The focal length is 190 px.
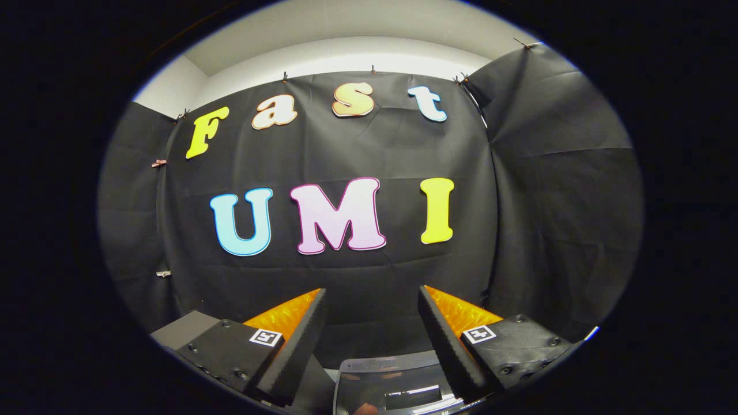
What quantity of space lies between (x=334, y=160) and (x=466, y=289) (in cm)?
90.2

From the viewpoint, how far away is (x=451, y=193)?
76.1 cm

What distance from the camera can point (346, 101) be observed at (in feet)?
2.292

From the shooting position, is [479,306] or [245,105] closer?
[245,105]

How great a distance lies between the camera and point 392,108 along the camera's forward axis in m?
0.724

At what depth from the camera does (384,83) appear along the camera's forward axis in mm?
715

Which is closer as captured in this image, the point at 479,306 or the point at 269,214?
the point at 269,214

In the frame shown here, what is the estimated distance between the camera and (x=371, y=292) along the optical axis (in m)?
0.736

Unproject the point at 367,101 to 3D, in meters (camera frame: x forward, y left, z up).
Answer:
(0.709, 0.023, 0.589)

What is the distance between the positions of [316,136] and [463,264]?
2.999ft

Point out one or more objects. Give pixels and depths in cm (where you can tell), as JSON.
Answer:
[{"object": "booth wall", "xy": [369, 150], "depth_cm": 72.1}, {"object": "white wall", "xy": [346, 55]}]

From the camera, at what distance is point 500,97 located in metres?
0.574

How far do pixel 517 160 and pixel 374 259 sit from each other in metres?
0.817

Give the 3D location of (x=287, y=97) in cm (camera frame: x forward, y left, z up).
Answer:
(66.2, 40.7, 64.5)

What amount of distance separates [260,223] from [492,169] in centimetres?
109.5

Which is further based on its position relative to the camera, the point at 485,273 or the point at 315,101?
the point at 485,273

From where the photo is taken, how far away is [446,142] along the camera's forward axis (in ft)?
2.468

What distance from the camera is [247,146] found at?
2.148 feet
